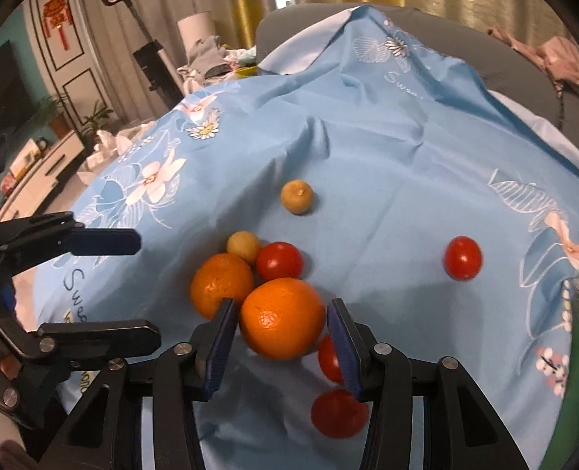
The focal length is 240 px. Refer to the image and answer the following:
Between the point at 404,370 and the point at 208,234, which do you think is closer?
the point at 404,370

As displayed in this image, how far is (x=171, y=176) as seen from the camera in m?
0.243

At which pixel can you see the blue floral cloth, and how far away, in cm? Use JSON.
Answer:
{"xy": [400, 152], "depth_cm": 20.5}

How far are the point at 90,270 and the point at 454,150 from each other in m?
0.386

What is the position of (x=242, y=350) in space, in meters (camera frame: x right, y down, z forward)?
(-0.028, 0.069, 0.129)

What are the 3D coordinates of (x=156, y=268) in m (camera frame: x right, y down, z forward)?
(-0.108, 0.027, 0.169)

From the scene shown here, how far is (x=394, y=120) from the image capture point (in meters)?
0.226

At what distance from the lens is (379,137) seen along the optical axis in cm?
21.1

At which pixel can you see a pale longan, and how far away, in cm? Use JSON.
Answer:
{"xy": [243, 247], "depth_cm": 15.2}

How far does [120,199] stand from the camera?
0.774ft

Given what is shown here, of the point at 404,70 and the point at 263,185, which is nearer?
the point at 263,185

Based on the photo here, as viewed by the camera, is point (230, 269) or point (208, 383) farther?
point (230, 269)

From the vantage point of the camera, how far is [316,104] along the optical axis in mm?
312

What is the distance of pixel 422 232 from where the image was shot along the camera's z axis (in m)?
0.167

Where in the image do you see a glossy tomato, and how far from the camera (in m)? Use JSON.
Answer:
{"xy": [279, 261], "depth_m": 0.144}

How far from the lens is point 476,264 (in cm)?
12.3

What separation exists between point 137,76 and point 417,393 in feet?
6.894

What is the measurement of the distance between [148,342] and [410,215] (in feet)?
0.647

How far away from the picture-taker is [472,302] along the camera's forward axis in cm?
12.6

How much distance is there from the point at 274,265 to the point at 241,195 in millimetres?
61
